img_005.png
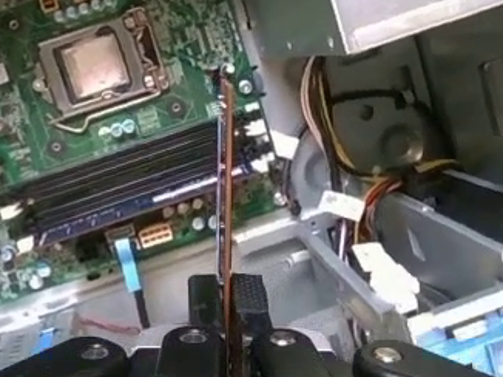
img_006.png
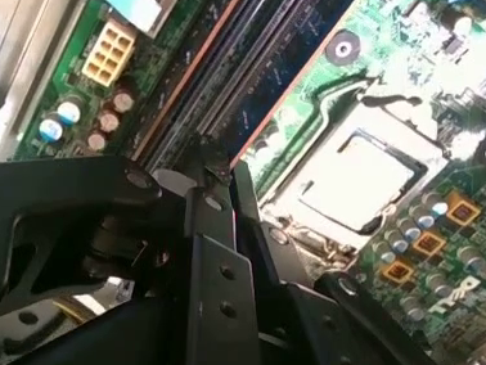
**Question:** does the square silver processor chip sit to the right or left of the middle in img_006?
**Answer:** right

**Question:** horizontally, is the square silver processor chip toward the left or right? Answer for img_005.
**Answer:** left

